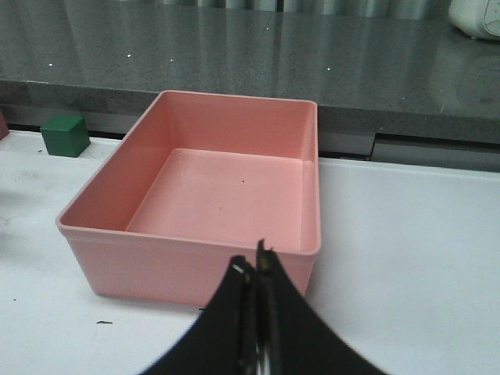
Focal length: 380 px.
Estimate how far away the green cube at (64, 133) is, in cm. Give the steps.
Actual span ≈ 7.1 cm
Opposite edges: (59, 115), (71, 156)
Span in the image = √((71 - 59)² + (156 - 115)²) = 43 px
Distance = focal length · actual span / span in the image = 380 · 7.1 / 43 = 62.7 cm
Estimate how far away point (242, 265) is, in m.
0.105
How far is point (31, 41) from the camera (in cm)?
80.0
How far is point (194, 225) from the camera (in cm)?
49.3
